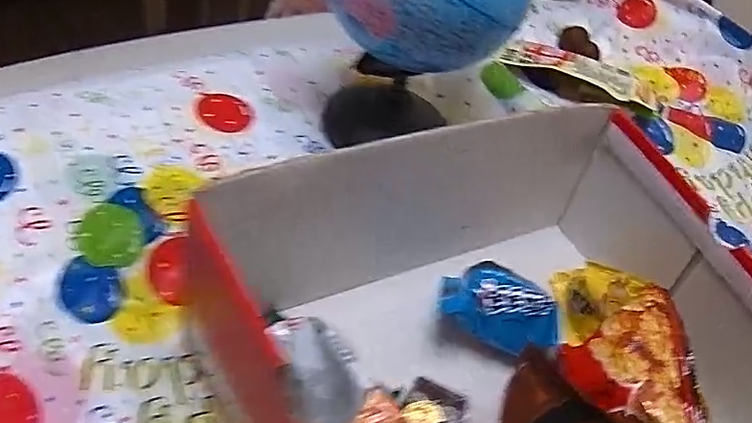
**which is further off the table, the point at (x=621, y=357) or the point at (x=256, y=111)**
The point at (x=621, y=357)

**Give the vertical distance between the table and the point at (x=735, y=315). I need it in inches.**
2.7 in

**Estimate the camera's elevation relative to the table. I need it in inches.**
12.9 in

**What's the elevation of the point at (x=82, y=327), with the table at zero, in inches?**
0.0 in

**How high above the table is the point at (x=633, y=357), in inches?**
2.7 in

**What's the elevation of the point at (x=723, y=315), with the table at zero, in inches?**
2.4 in

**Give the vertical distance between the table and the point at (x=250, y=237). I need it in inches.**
2.7 in

